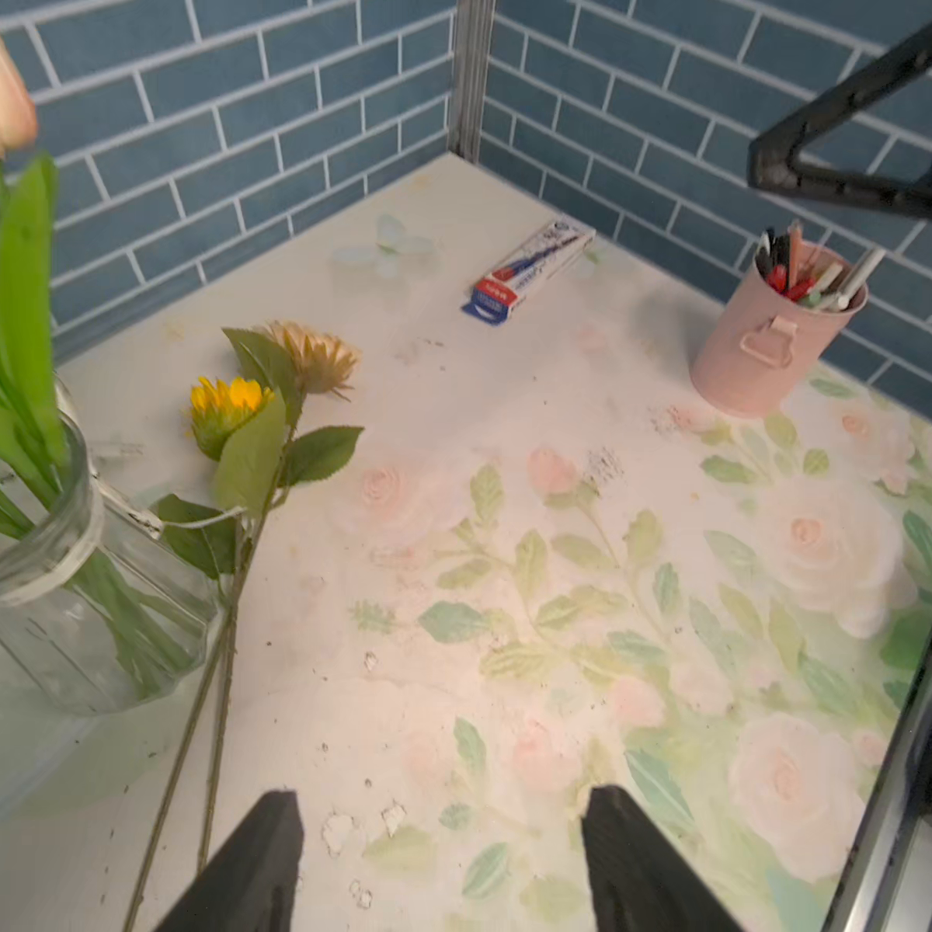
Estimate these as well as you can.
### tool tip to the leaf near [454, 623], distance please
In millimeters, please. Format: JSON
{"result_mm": 295}

